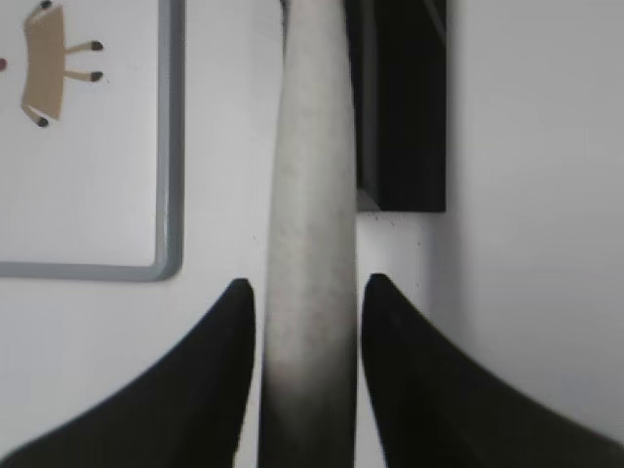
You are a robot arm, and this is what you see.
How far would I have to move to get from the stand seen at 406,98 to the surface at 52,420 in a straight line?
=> About 24.3cm.
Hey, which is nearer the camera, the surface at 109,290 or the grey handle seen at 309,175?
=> the grey handle seen at 309,175
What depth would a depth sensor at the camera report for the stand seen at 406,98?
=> Its depth is about 22.1cm.
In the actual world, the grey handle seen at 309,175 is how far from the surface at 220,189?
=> Just about 15.7cm.
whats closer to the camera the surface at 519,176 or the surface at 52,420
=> The surface at 519,176 is nearer the lens.
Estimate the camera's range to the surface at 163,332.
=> 24.3cm or so.
